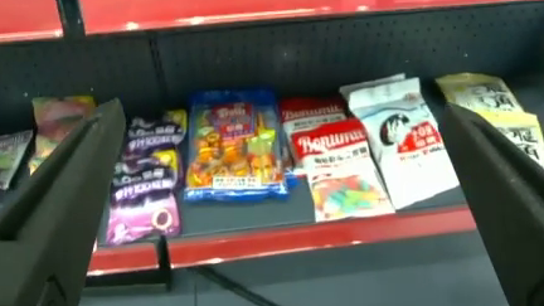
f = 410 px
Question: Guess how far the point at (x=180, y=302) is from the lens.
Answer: 94.8 cm.

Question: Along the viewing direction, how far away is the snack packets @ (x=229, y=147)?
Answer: About 67.8 cm from the camera.

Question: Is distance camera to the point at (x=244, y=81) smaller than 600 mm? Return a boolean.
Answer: False

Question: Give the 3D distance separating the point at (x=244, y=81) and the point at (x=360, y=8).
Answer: That's roughly 44.9 cm.

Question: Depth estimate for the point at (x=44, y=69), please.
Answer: The camera is 68.2 cm from the point at (x=44, y=69).

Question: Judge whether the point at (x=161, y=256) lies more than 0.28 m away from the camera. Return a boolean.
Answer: True

